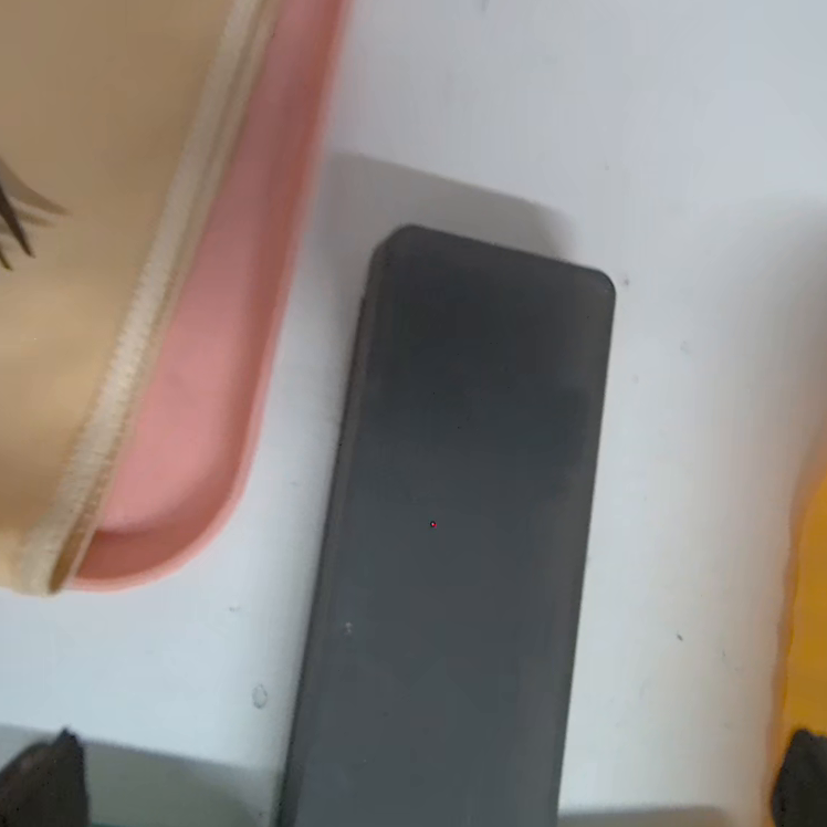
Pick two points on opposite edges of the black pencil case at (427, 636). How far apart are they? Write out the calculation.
Actual size ≈ 7.2 cm
Opposite edges: (307, 623), (574, 654)
Size in the image = √((574 − 307)² + (654 − 623)²) = 269 px
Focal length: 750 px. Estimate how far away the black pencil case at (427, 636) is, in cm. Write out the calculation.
Distance = focal length × actual size ÷ size in the image = 750 × 7.2 ÷ 269 = 20.1 cm
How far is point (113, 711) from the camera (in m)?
0.191
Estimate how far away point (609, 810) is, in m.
0.221
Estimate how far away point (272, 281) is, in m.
0.208
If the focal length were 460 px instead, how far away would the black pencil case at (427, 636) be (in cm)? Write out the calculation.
Distance = focal length × actual size ÷ size in the image = 460 × 7.2 ÷ 269 = 12.3 cm
